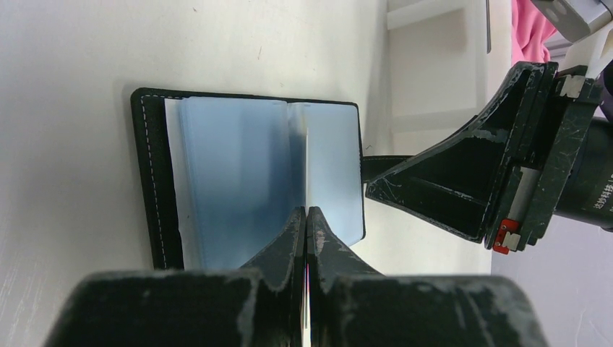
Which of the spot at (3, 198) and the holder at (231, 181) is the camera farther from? I think the holder at (231, 181).
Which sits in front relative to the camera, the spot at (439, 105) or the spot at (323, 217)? Pretty sure it's the spot at (323, 217).
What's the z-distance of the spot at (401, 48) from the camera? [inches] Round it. Roughly 11 in from the viewpoint.
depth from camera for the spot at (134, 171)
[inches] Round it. Maybe 5 in.
